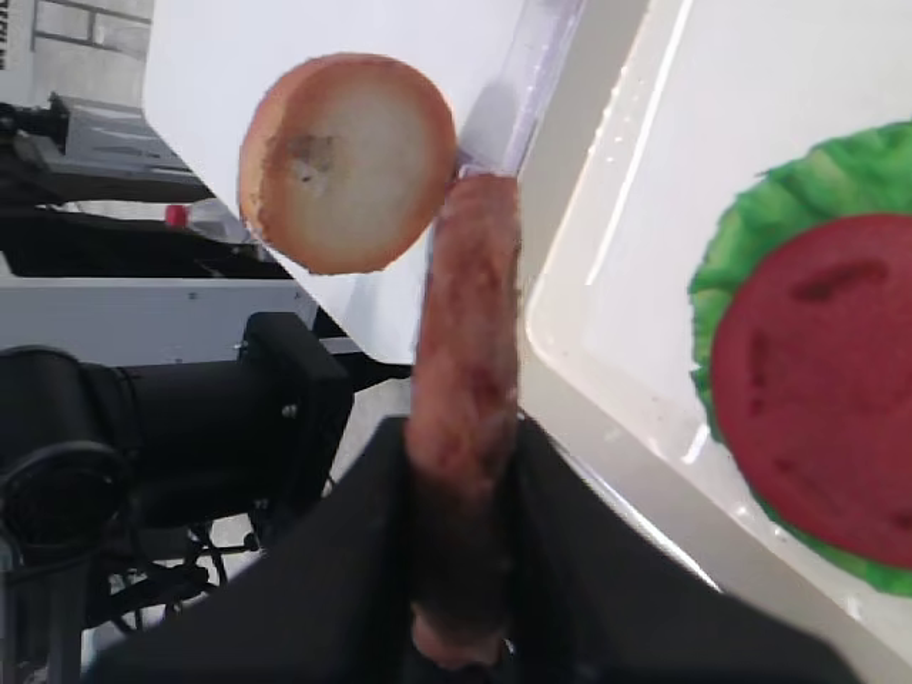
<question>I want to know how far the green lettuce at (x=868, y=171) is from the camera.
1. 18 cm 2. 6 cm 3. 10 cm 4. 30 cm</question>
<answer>1. 18 cm</answer>
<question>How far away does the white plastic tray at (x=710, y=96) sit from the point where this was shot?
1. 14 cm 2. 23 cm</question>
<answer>2. 23 cm</answer>
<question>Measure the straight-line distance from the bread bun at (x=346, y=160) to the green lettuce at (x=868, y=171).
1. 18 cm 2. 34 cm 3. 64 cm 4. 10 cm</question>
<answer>1. 18 cm</answer>
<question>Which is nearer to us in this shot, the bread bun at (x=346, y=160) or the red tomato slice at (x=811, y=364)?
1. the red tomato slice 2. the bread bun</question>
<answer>1. the red tomato slice</answer>
